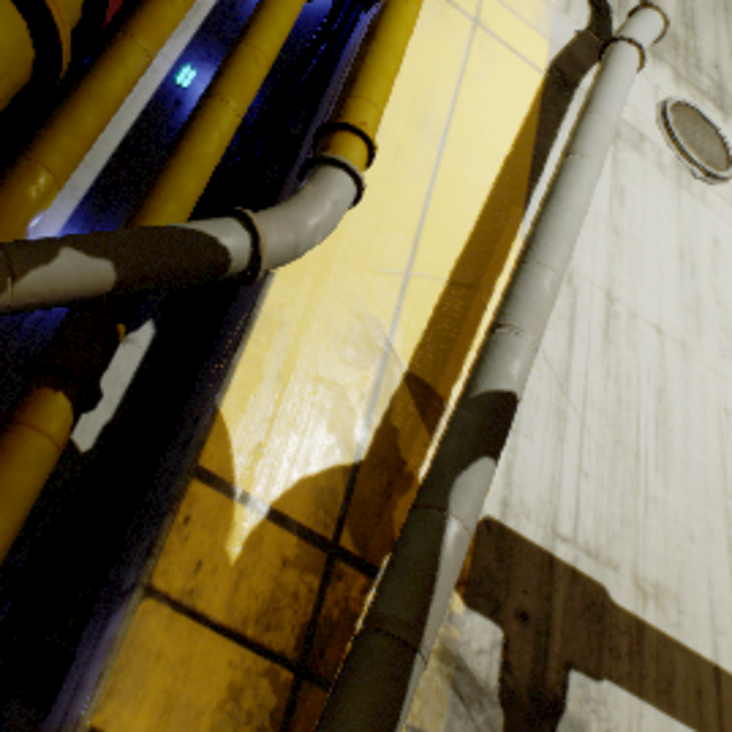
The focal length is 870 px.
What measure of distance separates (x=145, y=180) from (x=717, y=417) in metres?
3.70

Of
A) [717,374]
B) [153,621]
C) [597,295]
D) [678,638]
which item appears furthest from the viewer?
[717,374]

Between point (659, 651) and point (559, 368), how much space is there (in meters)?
1.42

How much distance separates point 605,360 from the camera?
203 inches

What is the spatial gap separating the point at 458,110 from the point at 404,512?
272cm

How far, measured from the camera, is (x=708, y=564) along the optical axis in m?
4.94

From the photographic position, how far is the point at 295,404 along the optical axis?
376 cm

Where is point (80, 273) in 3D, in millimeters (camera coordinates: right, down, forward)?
(-995, -330, 2938)

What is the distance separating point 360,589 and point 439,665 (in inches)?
17.3

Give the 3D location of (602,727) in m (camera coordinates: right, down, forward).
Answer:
(0.98, 1.49, 4.06)

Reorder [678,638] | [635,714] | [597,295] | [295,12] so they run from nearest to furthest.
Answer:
1. [635,714]
2. [678,638]
3. [295,12]
4. [597,295]

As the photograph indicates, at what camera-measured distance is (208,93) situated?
169 inches

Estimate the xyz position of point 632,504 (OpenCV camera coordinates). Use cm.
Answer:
(136, 67, 478)

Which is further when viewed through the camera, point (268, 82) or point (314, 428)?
point (268, 82)

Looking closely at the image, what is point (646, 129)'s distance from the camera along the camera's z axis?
6.73 meters

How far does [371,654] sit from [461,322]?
2004 millimetres

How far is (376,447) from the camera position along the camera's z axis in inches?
155

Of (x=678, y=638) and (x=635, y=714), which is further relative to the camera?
(x=678, y=638)

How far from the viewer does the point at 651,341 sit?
5.52 metres

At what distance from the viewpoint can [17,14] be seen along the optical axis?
3.44 m

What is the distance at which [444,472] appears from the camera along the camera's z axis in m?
3.48

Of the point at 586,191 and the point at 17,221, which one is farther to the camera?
the point at 586,191

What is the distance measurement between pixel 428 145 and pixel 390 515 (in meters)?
2.29
